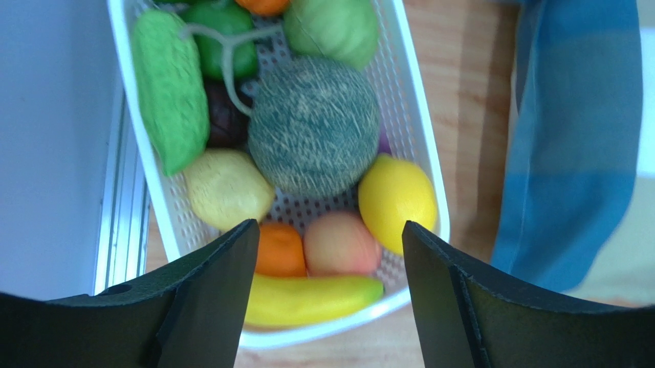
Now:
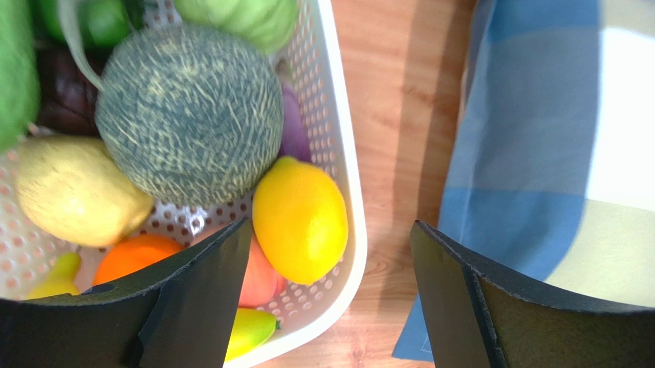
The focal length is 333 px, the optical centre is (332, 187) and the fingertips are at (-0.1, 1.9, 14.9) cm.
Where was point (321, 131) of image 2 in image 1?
[401, 132]
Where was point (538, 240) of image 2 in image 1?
[593, 214]
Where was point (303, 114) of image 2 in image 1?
[383, 120]
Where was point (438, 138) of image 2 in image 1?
[492, 134]
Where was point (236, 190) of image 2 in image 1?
[349, 182]
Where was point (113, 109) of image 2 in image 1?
[269, 125]
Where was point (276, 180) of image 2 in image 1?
[380, 171]
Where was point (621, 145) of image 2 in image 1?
out of view
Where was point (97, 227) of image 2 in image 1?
[247, 214]
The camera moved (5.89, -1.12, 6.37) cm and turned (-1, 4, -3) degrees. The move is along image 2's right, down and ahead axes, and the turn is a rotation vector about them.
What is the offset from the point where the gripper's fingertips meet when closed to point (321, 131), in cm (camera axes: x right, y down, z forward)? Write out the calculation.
Match in image 1: (401, 132)
Lens distortion: small
With the camera's turn undone = (401, 132) rotated by (1, -4, 3) degrees = (380, 130)
Shift in x = 380 - 321 = 59 px
Pixels from centre = 380 - 332 = 48 px
Depth = (focal length × move right - pixels from centre × move ahead) / shift = (333 × 5.89 - 48 × 6.37) / 59 = (1961.37 - 305.76) / 59 = 1655.61 / 59 = 28.1 cm
Right of the camera = (x - centre x) × depth / focal length = (321 - 332) × 28.1 / 333 = -0.9 cm
Down from the camera = (y - centre y) × depth / focal length = (131 - 187) × 28.1 / 333 = -4.7 cm
Offset = (right, down, depth) - fingertips = (-0.9, -4.7, 28.1) - (-0.1, 1.9, 14.9) = (-0.8, -6.6, 13.2) cm
Would the fingertips close on that exact spot? no
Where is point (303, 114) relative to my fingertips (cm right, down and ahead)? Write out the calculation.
Match in image 1: (383, 120)
Lens distortion: small
With the camera's turn undone = (383, 120) rotated by (1, -4, 3) degrees = (363, 117)
Shift in x = 363 - 303 = 60 px
Pixels from centre = 363 - 332 = 31 px
Depth = (focal length × move right - pixels from centre × move ahead) / shift = (333 × 5.89 - 31 × 6.37) / 60 = (1961.37 - 197.47) / 60 = 1763.9 / 60 = 29.4 cm
Right of the camera = (x - centre x) × depth / focal length = (303 - 332) × 29.4 / 333 = -2.6 cm
Down from the camera = (y - centre y) × depth / focal length = (114 - 187) × 29.4 / 333 = -6.4 cm
Offset = (right, down, depth) - fingertips = (-2.6, -6.4, 29.4) - (-0.1, 1.9, 14.9) = (-2.5, -8.3, 14.5) cm
Would the fingertips close on that exact spot? no
